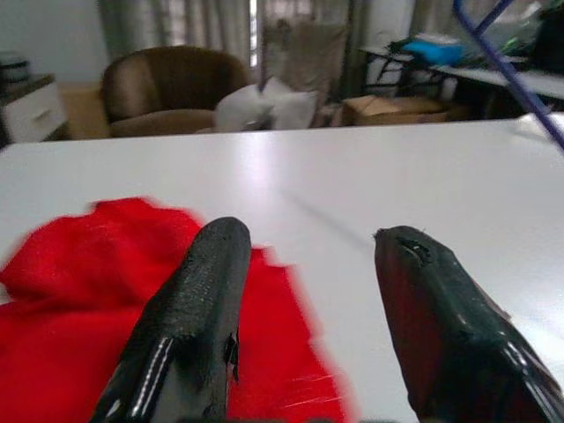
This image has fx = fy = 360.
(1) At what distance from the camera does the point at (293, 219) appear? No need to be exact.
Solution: 0.38 metres.
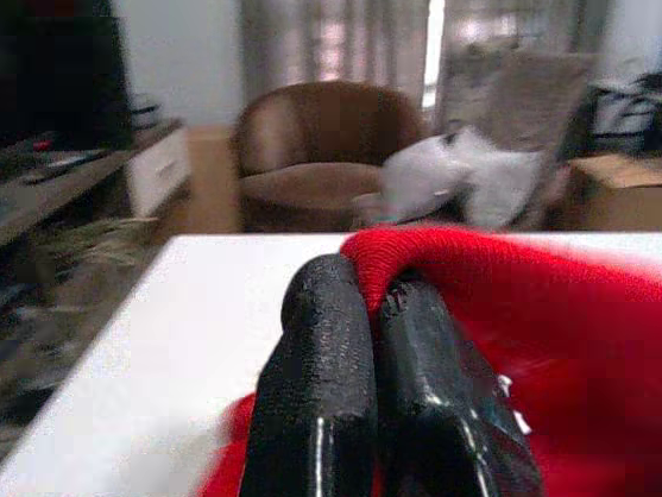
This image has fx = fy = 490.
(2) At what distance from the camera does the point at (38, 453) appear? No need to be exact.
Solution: 0.31 metres.
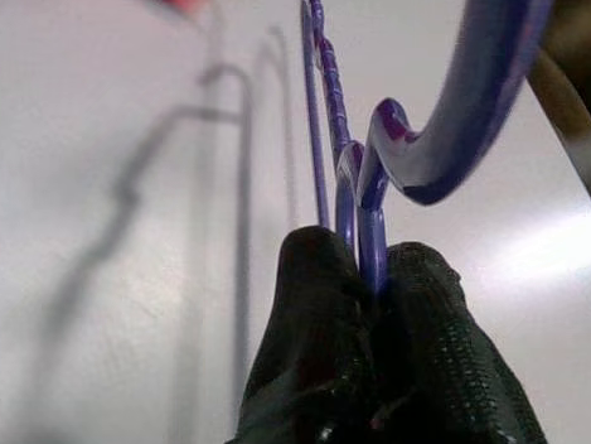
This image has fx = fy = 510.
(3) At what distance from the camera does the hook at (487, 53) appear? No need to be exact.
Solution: 0.06 metres.
